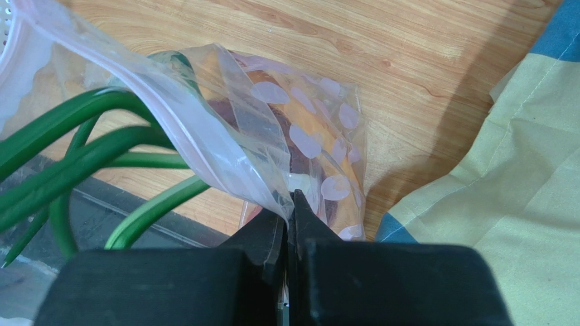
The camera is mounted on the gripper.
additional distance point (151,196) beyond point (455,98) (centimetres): 7.2
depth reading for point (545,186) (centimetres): 21.1
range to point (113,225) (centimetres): 39.7
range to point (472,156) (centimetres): 25.6
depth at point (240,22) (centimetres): 32.7
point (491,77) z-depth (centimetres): 30.1
